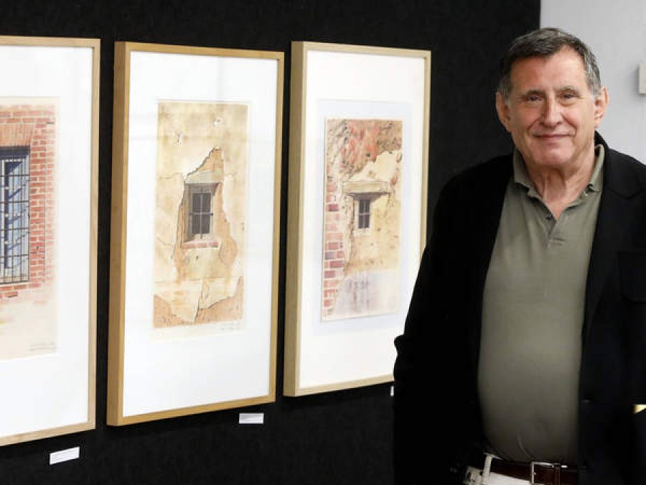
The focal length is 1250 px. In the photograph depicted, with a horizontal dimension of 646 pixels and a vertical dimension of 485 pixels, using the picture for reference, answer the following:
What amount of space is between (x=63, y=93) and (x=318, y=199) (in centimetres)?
101

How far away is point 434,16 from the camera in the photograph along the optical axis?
4.43 meters

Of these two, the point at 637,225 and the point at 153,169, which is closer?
the point at 637,225

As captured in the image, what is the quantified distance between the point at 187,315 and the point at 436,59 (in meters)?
1.39

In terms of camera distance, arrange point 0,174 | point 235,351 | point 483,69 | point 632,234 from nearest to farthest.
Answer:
point 632,234, point 0,174, point 235,351, point 483,69

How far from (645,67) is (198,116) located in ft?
5.74

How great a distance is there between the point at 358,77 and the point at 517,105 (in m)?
1.34

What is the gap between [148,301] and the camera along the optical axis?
363 cm

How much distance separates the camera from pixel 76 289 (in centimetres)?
346

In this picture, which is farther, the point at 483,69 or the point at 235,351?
the point at 483,69

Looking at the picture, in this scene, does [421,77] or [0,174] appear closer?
[0,174]

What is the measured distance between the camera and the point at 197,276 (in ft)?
12.2

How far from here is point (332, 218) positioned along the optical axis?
4099mm

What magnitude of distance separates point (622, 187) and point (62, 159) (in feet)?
4.91

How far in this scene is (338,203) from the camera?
4107 mm

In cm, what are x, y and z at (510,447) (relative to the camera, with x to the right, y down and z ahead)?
(42, 46, 281)

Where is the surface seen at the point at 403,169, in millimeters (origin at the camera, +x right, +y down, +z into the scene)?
(273, -248, 4287)

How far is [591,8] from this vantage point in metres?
4.74

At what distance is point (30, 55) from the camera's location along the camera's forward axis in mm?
3274

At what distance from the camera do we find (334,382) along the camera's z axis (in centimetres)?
418

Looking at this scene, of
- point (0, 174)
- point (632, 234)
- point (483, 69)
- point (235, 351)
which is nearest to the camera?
point (632, 234)

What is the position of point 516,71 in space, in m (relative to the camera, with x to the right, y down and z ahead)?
(0.44, -0.39, 2.84)

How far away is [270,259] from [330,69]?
0.64 meters
